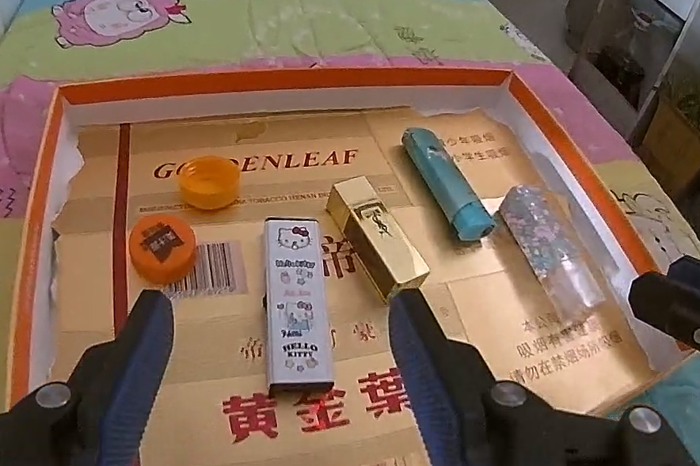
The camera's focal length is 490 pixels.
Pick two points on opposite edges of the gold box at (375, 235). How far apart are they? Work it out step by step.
Actual span ≈ 2.3 cm
Opposite edges: (355, 249), (397, 222)
Span in the image = √((397 − 355)² + (249 − 222)²) = 50 px
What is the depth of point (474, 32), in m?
0.42
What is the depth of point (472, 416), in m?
0.07
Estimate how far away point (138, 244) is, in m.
0.20
